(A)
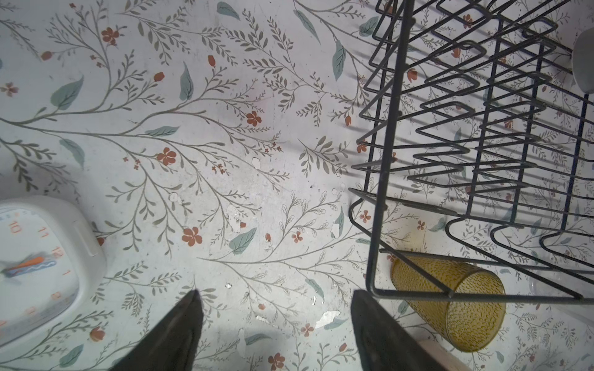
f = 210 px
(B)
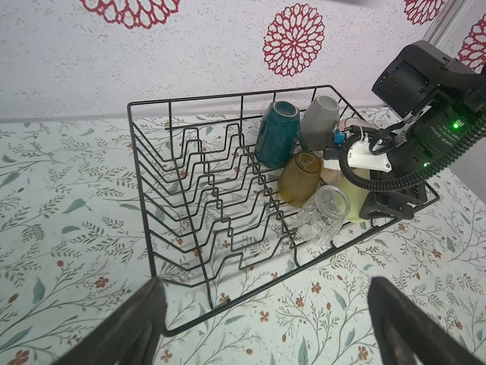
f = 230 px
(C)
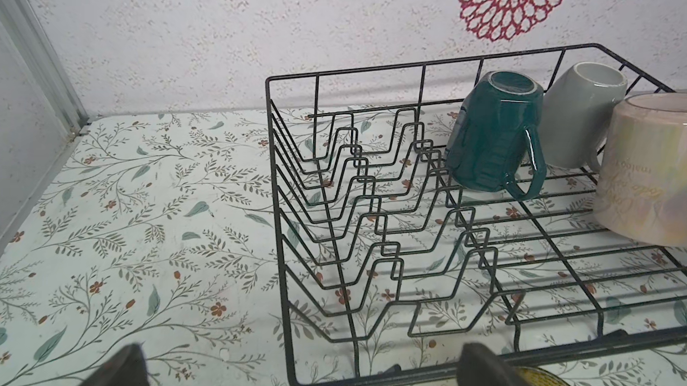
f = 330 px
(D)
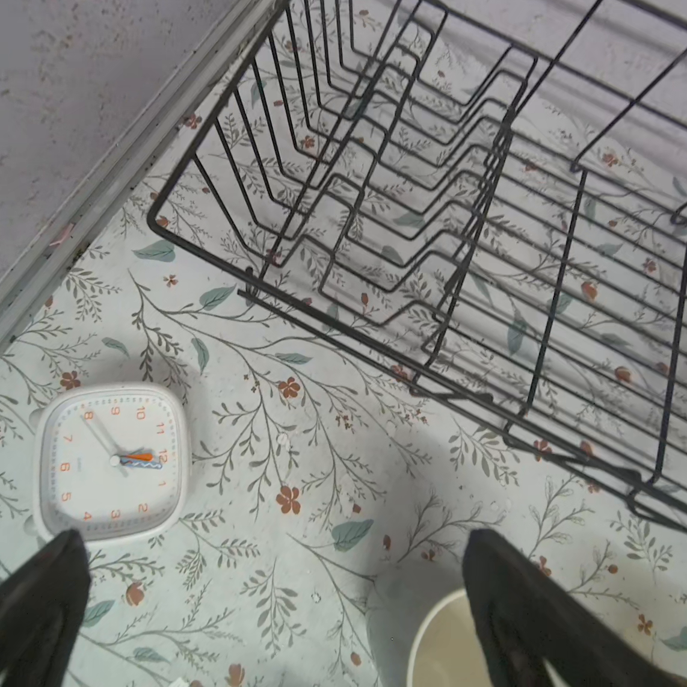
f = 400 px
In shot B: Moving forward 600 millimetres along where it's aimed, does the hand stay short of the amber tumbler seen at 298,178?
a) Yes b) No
b) No
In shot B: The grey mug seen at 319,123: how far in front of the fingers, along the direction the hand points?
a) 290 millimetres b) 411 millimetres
b) 411 millimetres
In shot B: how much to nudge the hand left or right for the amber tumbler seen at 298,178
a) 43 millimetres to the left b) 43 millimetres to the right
b) 43 millimetres to the right
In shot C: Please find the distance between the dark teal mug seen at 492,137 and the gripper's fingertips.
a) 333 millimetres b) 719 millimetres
a) 333 millimetres
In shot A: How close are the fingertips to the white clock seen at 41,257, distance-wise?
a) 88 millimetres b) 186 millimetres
b) 186 millimetres
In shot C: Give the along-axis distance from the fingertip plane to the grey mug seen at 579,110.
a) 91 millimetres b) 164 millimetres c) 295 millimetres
c) 295 millimetres
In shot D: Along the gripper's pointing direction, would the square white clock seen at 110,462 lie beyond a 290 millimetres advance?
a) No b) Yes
a) No
